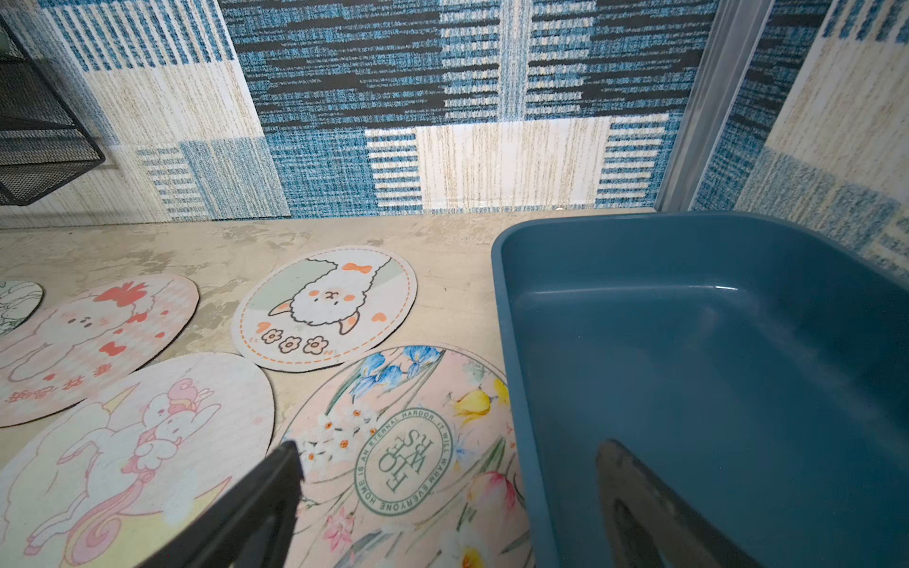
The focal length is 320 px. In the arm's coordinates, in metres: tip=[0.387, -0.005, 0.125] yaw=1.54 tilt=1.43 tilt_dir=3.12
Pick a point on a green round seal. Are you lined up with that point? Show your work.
Green round seal: at (408, 452)
Where the gripper would land if it went straight down: below the picture
Offset right in the picture ≈ -0.035 m
Offset up in the picture ≈ 0.062 m
Picture right, in the arm's axes = (cos(yaw), sin(yaw)) = (cos(1.54), sin(1.54)) = (0.031, 1.000)
Picture up, in the arm's axes = (-sin(yaw), cos(yaw)) = (-1.000, 0.031)
Move = offset right × picture right + offset up × picture up = -0.035 × (0.031, 1.000) + 0.062 × (-1.000, 0.031) = (-0.063, -0.033) m
Target = tip + move = (0.387, -0.005) + (-0.063, -0.033) = (0.324, -0.038) m
Distance to move = √((-0.063)² + (-0.033)²) = 0.071 m
Lined up (within 0.02 m)? 0.071 ≥ 0.02, so no
